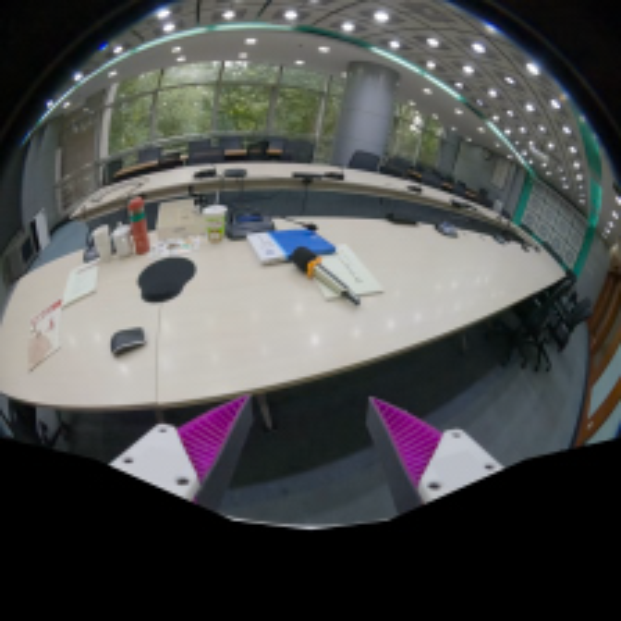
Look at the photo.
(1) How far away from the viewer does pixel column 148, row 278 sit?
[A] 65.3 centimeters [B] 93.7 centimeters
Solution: A
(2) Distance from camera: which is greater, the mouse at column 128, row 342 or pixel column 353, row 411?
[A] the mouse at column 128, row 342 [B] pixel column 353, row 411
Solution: B
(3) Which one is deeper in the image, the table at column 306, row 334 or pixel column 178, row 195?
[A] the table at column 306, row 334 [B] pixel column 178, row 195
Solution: B
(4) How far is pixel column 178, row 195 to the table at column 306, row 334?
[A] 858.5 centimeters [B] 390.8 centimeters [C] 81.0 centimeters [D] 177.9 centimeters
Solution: D
